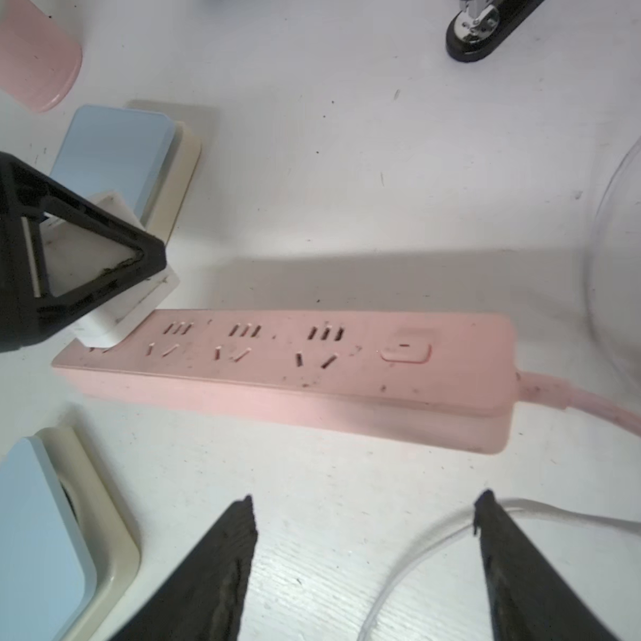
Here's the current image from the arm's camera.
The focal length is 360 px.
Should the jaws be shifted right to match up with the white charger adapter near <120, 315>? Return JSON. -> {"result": false}
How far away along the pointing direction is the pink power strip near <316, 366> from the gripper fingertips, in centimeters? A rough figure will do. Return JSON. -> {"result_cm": 6}
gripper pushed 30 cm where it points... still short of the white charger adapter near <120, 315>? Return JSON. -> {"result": false}
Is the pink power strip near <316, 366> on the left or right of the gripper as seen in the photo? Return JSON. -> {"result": "left"}
